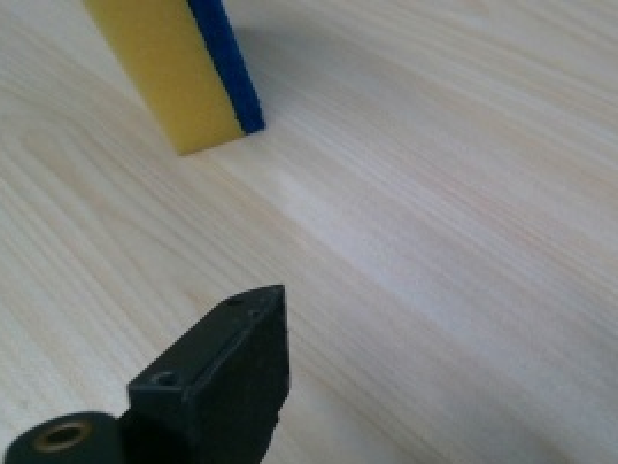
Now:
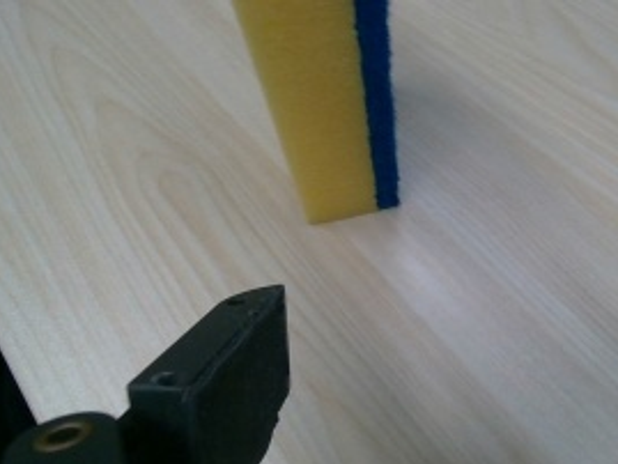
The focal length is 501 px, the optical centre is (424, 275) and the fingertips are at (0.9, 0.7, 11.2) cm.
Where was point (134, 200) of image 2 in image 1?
out of view
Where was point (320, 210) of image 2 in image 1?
[187, 141]
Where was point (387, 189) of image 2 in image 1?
[249, 113]
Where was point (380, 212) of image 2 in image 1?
[247, 136]
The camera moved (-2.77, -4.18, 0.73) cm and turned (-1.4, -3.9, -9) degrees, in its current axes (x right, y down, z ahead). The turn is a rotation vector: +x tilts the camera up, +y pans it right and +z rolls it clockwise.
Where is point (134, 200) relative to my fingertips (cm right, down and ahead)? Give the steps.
Match in image 1: out of view, so can't triangulate
Depth by eye ≈ 18.2 cm
Right of the camera = (x − centre x) × depth ÷ focal length = (134 − 424) × 18.2 ÷ 501 = -10.5 cm
Down from the camera = (y − centre y) × depth ÷ focal length = (200 − 275) × 18.2 ÷ 501 = -2.7 cm
Offset = (right, down, depth) − fingertips = (-10.5, -2.7, 18.2) − (0.9, 0.7, 11.2) = (-11.4, -3.4, 7.0) cm
Between the fingers? no
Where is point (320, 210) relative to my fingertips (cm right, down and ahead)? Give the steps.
Match in image 1: (187, 141)
Lens distortion: small
Without the rotation = (187, 141) rotated by (1.4, 3.9, 9) degrees = (250, 100)
Disparity in y = 100 − 210 = -110 px
Pixels from centre = 100 − 275 = -175 px
Depth = (focal length × move down − pixels from centre × move ahead) ÷ disparity = (501 × (-4.18) − (-175) × 0.73) ÷ (-110) = (-2094.18 − (-127.75)) ÷ (-110) = -1966.43 ÷ (-110) = 17.9 cm
Right of the camera = (x − centre x) × depth ÷ focal length = (320 − 424) × 17.9 ÷ 501 = -3.7 cm
Down from the camera = (y − centre y) × depth ÷ focal length = (210 − 275) × 17.9 ÷ 501 = -2.3 cm
Offset = (right, down, depth) − fingertips = (-3.7, -2.3, 17.9) − (0.9, 0.7, 11.2) = (-4.6, -3.0, 6.7) cm
Between the fingers? no
